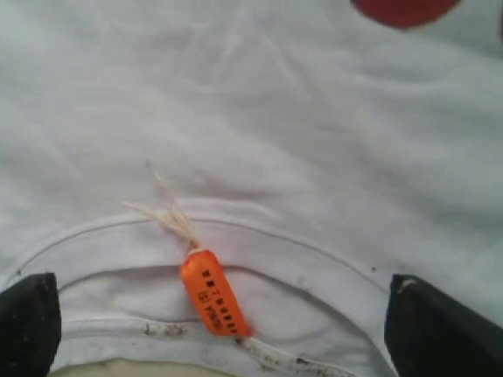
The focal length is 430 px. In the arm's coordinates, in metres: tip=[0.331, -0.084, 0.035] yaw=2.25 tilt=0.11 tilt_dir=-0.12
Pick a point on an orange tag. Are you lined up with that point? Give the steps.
Orange tag: at (216, 293)
Where the gripper would land: (235, 223)
Offset right in the picture: about -0.006 m
Offset up in the picture: about -0.022 m
Picture right, in the arm's axes = (cos(yaw), sin(yaw)) = (cos(2.25), sin(2.25)) = (-0.628, 0.778)
Picture up, in the arm's axes = (-sin(yaw), cos(yaw)) = (-0.778, -0.628)
Move = offset right * picture right + offset up * picture up = -0.006 * (-0.628, 0.778) + (-0.022) * (-0.778, -0.628) = (0.021, 0.009) m
Goal = tip + move = (0.331, -0.084) + (0.021, 0.009) = (0.352, -0.075) m
Distance to move = sqrt(0.021^2 + 0.009^2) = 0.023 m
Lined up (within 0.02 m)? 0.023 >= 0.02, so no
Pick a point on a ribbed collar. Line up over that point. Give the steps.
Ribbed collar: at (118, 247)
Where the gripper would land: (235, 223)
Offset right in the picture: about -0.046 m
Offset up in the picture: about -0.013 m
Picture right, in the arm's axes = (cos(yaw), sin(yaw)) = (cos(2.25), sin(2.25)) = (-0.628, 0.778)
Picture up, in the arm's axes = (-sin(yaw), cos(yaw)) = (-0.778, -0.628)
Move = offset right * picture right + offset up * picture up = -0.046 * (-0.628, 0.778) + (-0.013) * (-0.778, -0.628) = (0.039, -0.028) m
Goal = tip + move = (0.331, -0.084) + (0.039, -0.028) = (0.370, -0.112) m
Distance to move = sqrt(0.039^2 + (-0.028)^2) = 0.048 m
Lined up before moving (within 0.02 m)? 0.048 >= 0.02, so no
